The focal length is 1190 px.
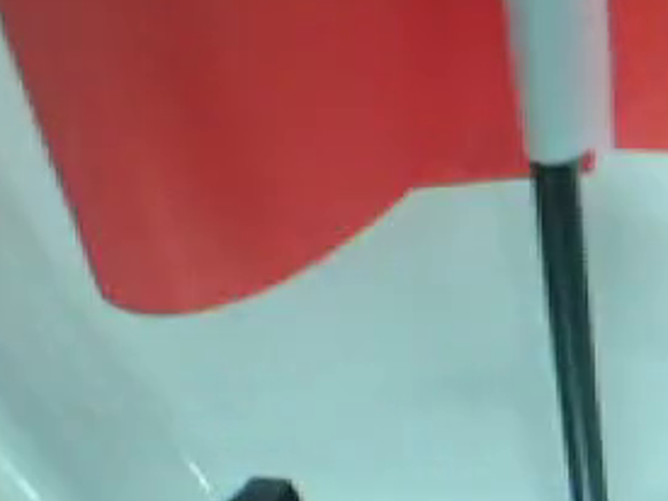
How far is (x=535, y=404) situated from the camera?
0.174 metres

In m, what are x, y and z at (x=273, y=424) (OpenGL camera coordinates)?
(-0.008, -0.024, -0.170)

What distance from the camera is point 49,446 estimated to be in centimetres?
16.8

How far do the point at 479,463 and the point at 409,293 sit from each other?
0.037 metres

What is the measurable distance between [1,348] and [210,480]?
0.037 meters

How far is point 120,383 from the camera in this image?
6.37 inches

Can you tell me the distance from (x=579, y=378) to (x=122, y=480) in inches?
2.61

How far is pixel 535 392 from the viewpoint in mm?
173

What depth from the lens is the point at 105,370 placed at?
0.526ft

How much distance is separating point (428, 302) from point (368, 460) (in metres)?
0.031

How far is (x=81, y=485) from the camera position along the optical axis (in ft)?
0.569

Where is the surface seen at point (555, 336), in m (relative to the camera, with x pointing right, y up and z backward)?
(0.031, -0.012, -0.166)

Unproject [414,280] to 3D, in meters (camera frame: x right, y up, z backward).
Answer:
(0.010, -0.004, -0.157)

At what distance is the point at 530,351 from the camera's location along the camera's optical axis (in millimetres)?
167

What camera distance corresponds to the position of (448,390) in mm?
170

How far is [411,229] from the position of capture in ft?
0.498
